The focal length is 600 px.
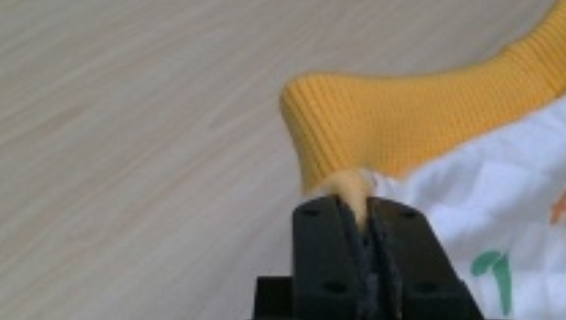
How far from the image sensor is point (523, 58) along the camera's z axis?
123 millimetres

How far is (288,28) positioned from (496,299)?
9.89 inches

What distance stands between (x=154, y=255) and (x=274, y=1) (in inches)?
6.83

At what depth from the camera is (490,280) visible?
0.357 ft

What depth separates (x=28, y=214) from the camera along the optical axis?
26.5cm

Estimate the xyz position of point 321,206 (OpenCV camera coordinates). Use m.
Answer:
(0.006, 0.008, 0.099)

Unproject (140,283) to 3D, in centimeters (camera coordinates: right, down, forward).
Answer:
(-5.8, 5.1, 24.2)

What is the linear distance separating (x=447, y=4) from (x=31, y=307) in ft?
0.89

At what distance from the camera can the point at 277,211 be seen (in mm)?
263

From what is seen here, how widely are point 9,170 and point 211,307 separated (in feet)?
0.40

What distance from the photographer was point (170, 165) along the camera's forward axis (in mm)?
280

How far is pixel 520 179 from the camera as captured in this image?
10.8 cm

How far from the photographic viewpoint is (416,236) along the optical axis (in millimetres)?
88

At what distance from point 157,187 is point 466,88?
0.18m

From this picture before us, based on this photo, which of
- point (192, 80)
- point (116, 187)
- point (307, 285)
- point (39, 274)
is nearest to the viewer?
point (307, 285)

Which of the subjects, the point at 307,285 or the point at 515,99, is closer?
the point at 307,285

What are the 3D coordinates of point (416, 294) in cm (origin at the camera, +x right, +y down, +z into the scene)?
(1.7, 1.7, 7.4)

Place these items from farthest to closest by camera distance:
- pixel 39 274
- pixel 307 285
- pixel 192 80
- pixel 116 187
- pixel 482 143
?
pixel 192 80 > pixel 116 187 > pixel 39 274 > pixel 482 143 > pixel 307 285

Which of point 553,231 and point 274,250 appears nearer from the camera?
point 553,231

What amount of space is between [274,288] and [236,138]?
0.21 metres

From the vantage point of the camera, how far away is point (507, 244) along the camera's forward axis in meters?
0.11

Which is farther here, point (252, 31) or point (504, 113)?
point (252, 31)

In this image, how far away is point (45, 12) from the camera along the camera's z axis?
35.1 cm
